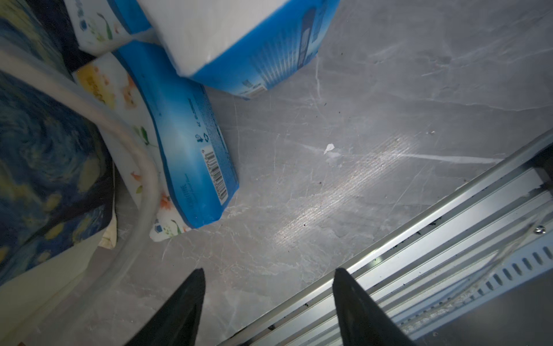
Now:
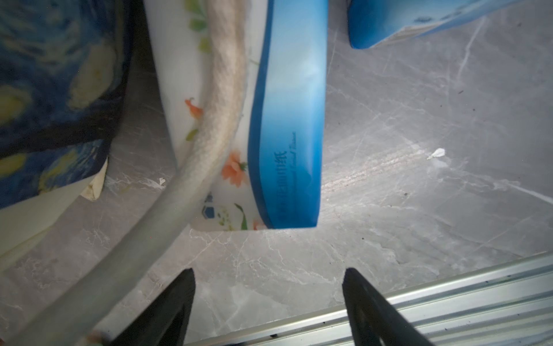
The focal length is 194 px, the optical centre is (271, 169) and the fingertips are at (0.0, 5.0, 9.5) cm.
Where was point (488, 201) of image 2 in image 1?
[382, 171]
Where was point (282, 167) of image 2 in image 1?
[186, 192]
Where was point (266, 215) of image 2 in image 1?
[187, 221]
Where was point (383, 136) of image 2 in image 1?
[288, 148]
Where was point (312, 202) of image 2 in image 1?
[209, 207]
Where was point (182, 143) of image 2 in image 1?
[135, 195]
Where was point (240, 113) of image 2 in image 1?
[157, 172]
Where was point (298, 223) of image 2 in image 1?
[206, 220]
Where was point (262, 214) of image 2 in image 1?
[185, 221]
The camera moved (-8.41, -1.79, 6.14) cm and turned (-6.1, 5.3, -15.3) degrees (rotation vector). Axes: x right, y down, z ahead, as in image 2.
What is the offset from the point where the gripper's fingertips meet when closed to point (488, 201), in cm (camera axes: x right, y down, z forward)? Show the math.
Same point in image 1: (382, 171)
Lens distortion: small
Corrected for the turn = (382, 171) rotated by (6.1, -5.3, 15.3) degrees = (358, 176)
Disparity in x = 358 - 488 = -130 px
Pixels from centre = 358 - 271 = 87 px
Depth = (focal length * move right - pixels from centre * move ahead) / disparity = (194 * (-8.41) - 87 * 6.14) / (-130) = (-1631.54 - 534.18) / (-130) = -2165.72 / (-130) = 16.7 cm
Right of the camera: about 18.8 cm
Down from the camera: about 2.6 cm
From the fingertips = (right, down, depth) - fingertips = (18.8, 2.6, 16.7) - (0.0, 5.0, 9.5) = (18.8, -2.4, 7.2) cm
Between the fingers? no
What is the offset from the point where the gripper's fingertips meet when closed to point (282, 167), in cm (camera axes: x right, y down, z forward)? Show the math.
Same point in image 1: (186, 192)
Lens distortion: small
Corrected for the turn = (186, 192) rotated by (6.1, -5.3, 15.3) degrees = (163, 145)
Disparity in x = 163 - 282 = -119 px
Pixels from centre = 163 - 271 = -108 px
Depth = (focal length * move right - pixels from centre * move ahead) / disparity = (194 * (-8.41) - (-108) * 6.14) / (-119) = (-1631.54 - (-663.12)) / (-119) = -968.42 / (-119) = 8.1 cm
Right of the camera = (x - centre x) * depth / focal length = (282 - 271) * 8.1 / 194 = 0.5 cm
Down from the camera = (y - centre y) * depth / focal length = (167 - 169) * 8.1 / 194 = -0.1 cm
From the fingertips = (right, down, depth) - fingertips = (0.5, -0.1, 8.1) - (0.0, 5.0, 9.5) = (0.5, -5.1, -1.4) cm
Between the fingers? no
